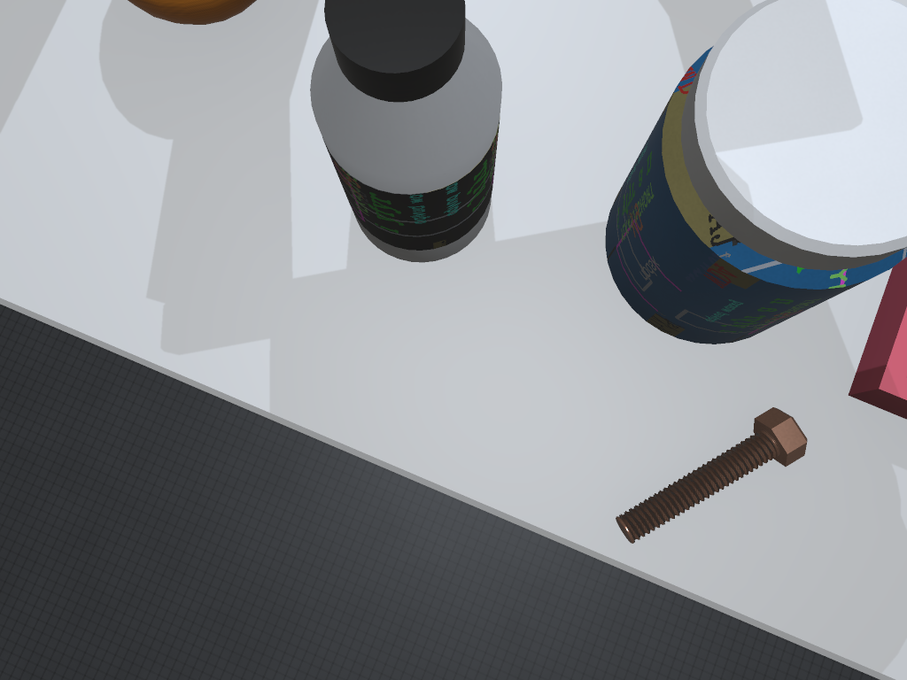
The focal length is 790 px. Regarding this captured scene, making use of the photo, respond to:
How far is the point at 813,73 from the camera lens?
17.4cm

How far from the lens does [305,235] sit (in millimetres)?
277

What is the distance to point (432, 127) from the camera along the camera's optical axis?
18.7 centimetres

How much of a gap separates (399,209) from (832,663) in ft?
3.02

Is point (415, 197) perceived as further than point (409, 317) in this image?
No

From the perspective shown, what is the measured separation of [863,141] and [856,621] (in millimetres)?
161

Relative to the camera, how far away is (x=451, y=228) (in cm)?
24.6

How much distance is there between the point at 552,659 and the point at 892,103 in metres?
0.85

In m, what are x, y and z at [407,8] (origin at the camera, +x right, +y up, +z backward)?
(-0.010, 0.070, -0.168)

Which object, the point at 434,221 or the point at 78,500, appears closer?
the point at 434,221

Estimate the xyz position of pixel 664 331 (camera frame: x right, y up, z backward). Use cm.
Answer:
(7.0, 0.3, -26.2)

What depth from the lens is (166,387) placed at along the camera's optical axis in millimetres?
974

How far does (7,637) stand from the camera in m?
0.93

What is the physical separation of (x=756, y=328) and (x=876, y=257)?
0.07m

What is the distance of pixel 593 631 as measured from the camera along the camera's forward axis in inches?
36.19

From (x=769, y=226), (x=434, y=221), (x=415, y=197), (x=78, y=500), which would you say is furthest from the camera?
(x=78, y=500)

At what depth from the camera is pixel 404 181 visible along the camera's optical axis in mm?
200
